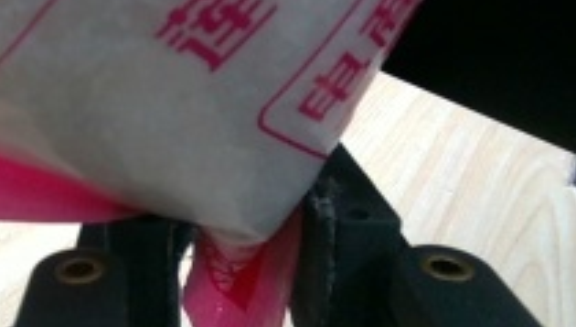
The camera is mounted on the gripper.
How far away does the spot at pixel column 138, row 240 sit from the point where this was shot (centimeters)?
7.4 cm
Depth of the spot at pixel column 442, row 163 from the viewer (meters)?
0.291 m
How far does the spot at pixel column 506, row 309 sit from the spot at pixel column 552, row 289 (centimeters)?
18.4 cm
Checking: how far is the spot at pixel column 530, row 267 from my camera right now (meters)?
0.243 m
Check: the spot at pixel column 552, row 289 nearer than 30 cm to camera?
Yes
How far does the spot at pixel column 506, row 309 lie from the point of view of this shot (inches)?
2.7 in
